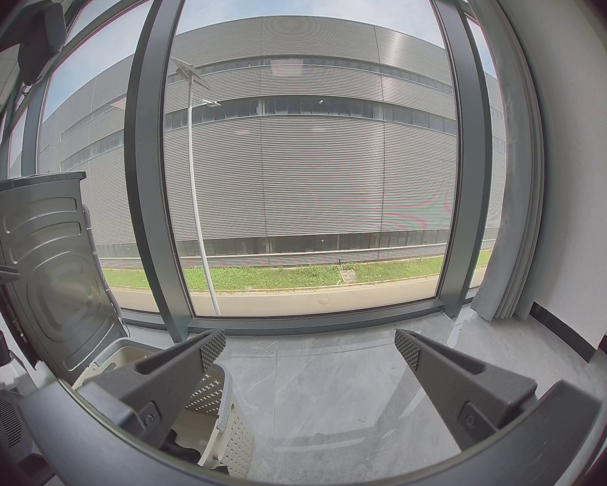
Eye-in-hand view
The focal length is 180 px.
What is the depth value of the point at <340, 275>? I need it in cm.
84.8 centimetres
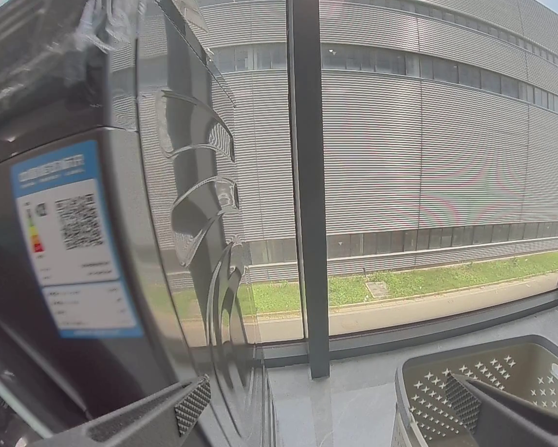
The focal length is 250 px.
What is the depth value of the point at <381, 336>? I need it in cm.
84.9 centimetres
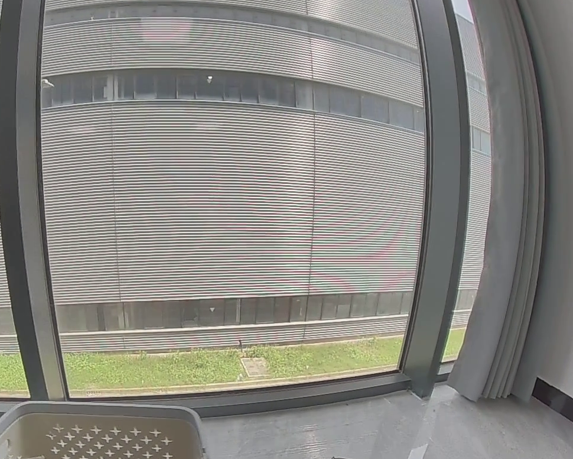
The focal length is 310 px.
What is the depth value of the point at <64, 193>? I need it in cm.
75.9 centimetres
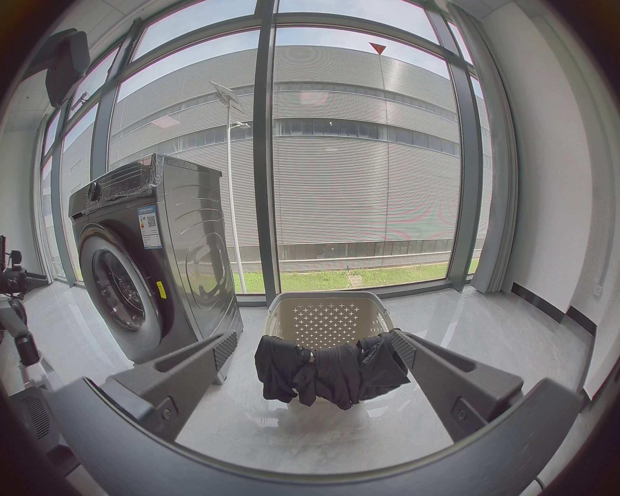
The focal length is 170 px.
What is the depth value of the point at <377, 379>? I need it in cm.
31.6 centimetres
